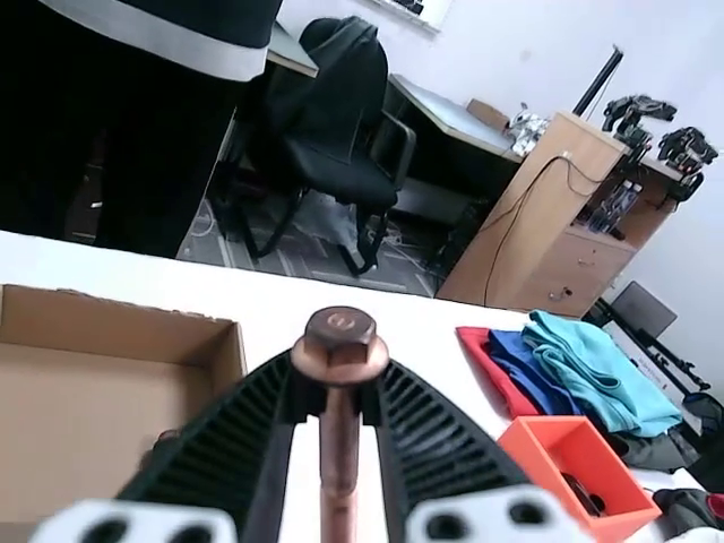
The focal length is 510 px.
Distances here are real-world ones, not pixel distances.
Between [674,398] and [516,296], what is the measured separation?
1060 millimetres

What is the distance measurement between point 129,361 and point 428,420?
322mm

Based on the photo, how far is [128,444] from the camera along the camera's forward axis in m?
0.317

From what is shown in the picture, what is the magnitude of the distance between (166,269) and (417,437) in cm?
40.8

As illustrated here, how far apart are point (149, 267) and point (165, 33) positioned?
390 mm

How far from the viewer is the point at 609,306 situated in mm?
2577

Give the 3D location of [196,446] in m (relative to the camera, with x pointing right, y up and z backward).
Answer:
(-0.030, -0.031, -0.092)

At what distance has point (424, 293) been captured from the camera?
2099 millimetres

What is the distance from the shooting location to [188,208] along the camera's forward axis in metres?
0.948

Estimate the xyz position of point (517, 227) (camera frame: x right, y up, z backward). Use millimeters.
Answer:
(571, 158, -1887)

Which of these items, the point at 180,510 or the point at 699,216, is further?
the point at 699,216

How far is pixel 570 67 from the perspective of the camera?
2.324 m

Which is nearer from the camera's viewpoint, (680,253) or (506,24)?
(506,24)

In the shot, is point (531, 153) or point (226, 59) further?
point (531, 153)

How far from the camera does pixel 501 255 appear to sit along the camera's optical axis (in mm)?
1930

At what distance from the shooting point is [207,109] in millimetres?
820

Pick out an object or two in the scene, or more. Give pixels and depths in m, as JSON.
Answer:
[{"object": "bolt", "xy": [337, 434], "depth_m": 0.124}]

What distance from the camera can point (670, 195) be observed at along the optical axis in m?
1.878
